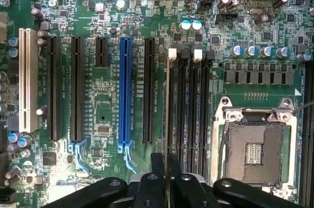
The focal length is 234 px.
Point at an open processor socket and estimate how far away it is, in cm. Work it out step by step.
Pixel: (253, 152)
Edges: (211, 147), (296, 149)
Size in the image = sqrt((296 - 211)**2 + (149 - 147)**2) = 85 px
True size ~ 7.7 cm
Depth = focal length * true size / size in the image = 234 * 7.7 / 85 = 21.2 cm
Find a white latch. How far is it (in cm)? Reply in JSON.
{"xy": [171, 53], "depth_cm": 18.6}
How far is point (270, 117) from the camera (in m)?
0.205
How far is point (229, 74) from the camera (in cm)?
19.9
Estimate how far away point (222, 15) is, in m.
0.195
